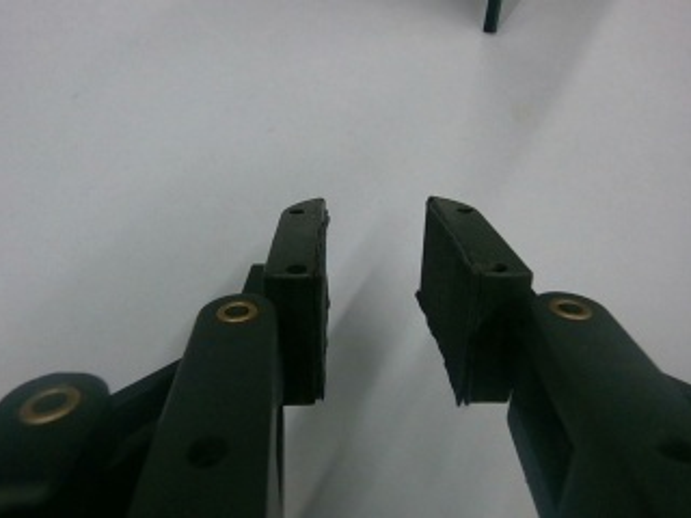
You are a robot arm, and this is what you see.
Of the point at <288, 137> and the point at <156, 400>, which lies nearer to the camera?
a) the point at <288, 137>
b) the point at <156, 400>
=> b) the point at <156, 400>
Of the point at <402, 465> and the point at <463, 165>, which lies nearer to the camera?
a) the point at <402, 465>
b) the point at <463, 165>
=> a) the point at <402, 465>
Of the point at <227, 367> and the point at <169, 219>, which lies nearer to the camera?
a) the point at <227, 367>
b) the point at <169, 219>
=> a) the point at <227, 367>
Give me the depth of the point at <316, 96>.
a) 4.0 inches
b) 6.4 inches
c) 10.0 inches
=> b) 6.4 inches
Calculate the distance from the point at <288, 137> to the point at <169, 219>.
a) 1.2 inches
b) 1.8 inches
=> b) 1.8 inches
If you measured straight from the point at <156, 400> to the point at <463, 165> with a ruler, what would you get?
a) 4.7 inches
b) 10.2 inches
=> a) 4.7 inches
